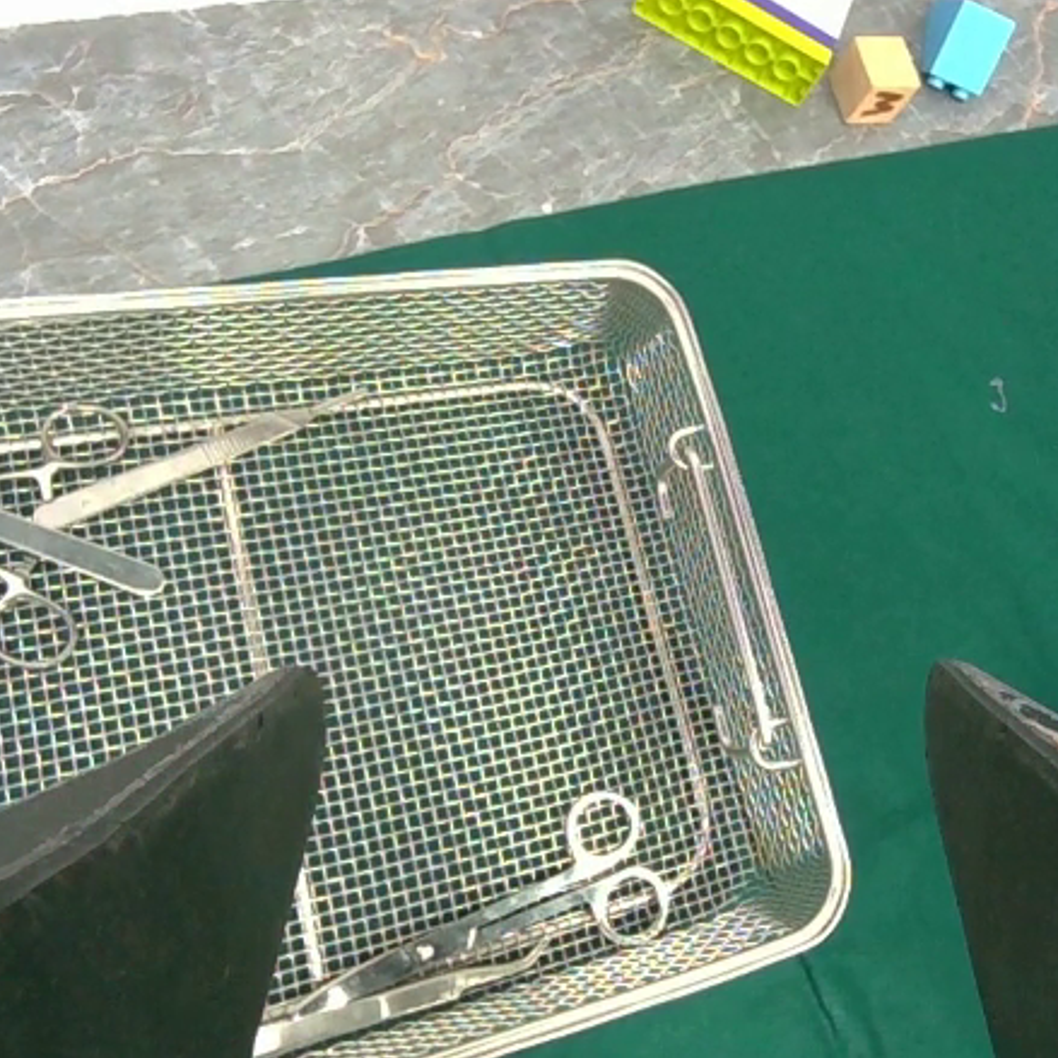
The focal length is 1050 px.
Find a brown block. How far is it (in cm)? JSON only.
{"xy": [876, 80], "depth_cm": 51.3}
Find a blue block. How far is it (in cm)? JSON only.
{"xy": [967, 32], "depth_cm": 54.6}
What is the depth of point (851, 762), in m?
0.437
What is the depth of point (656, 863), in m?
0.392
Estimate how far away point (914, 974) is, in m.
0.419
